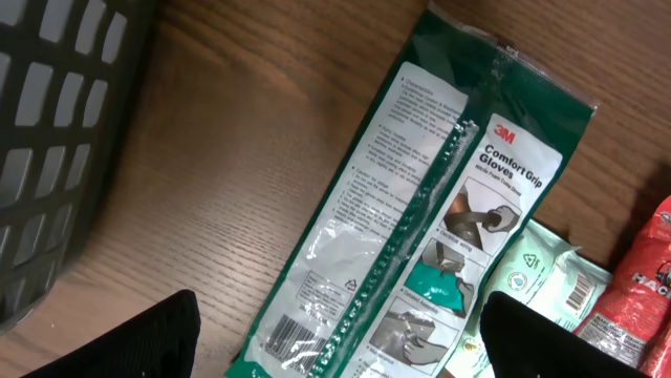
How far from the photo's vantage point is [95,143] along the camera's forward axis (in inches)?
7.88

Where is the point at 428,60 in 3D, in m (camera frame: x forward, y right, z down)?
(0.229, 0.061, -0.087)

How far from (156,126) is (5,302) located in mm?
127

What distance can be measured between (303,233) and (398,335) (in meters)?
0.10

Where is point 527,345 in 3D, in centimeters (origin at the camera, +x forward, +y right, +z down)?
(7.2, 4.1, 3.4)

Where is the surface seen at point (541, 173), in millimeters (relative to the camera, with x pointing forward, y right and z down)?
(228, 137, -11)

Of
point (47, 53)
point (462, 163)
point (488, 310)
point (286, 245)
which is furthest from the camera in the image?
point (286, 245)

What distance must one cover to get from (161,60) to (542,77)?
0.26m

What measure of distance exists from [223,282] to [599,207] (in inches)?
11.31

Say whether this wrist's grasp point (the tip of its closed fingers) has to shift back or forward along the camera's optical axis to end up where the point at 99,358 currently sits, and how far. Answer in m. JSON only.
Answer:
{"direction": "back", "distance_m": 0.034}

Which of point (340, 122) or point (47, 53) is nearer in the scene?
point (47, 53)

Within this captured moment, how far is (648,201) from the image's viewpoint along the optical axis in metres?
0.26

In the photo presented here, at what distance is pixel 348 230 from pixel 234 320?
0.11 metres

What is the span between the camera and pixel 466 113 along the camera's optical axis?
227 millimetres

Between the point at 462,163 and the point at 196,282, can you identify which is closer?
the point at 462,163

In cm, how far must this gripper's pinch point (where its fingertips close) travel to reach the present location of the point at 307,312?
15.6

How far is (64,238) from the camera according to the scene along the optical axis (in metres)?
0.20

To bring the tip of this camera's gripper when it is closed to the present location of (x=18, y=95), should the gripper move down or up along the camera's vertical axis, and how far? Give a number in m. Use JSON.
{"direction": "up", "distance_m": 0.070}

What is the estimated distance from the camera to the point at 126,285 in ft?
0.82

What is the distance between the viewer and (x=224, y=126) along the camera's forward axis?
23.8 centimetres

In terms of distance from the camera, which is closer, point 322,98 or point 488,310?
point 488,310

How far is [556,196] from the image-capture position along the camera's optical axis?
0.25 m

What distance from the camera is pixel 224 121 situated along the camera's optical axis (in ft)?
0.78

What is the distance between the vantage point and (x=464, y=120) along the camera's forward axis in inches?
8.94

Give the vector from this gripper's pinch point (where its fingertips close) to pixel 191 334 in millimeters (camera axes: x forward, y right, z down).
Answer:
(0, -41, 7)

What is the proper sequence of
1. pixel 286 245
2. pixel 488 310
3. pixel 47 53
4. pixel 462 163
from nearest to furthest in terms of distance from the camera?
pixel 488 310, pixel 47 53, pixel 462 163, pixel 286 245
